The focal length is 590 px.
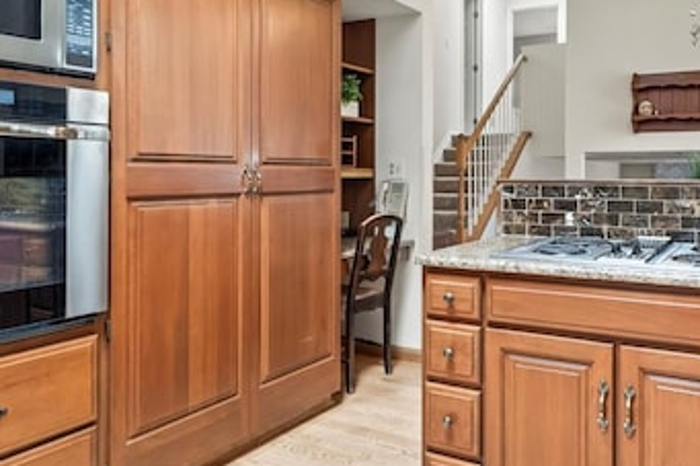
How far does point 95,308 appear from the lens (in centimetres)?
207

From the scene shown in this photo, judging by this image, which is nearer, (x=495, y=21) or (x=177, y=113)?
(x=177, y=113)

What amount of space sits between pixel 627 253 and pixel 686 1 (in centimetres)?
233

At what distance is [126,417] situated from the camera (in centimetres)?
220

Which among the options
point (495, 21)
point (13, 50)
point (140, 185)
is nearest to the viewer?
point (13, 50)

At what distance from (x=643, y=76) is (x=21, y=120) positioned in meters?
3.24

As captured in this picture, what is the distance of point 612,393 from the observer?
1491 millimetres

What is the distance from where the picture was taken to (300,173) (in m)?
2.77

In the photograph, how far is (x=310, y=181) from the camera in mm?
2837

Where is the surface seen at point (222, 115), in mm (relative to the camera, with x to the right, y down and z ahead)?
(-469, -460, 2386)

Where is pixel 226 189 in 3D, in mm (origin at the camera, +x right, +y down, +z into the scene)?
(-456, -178, 2437)

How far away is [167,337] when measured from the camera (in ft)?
7.54

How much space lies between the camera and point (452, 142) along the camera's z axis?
626 centimetres

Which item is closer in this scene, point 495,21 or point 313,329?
point 313,329

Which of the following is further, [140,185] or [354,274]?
[354,274]

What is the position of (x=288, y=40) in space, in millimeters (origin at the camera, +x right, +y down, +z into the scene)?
(-254, -855, 2633)

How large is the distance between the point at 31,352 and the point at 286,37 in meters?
1.50

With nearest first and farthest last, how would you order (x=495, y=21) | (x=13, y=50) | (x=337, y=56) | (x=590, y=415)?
(x=590, y=415), (x=13, y=50), (x=337, y=56), (x=495, y=21)

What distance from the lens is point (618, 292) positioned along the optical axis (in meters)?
1.46

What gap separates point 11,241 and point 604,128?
326cm

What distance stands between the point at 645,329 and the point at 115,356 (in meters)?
1.66

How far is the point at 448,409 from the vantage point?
1.82 meters

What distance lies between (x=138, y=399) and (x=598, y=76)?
3380mm
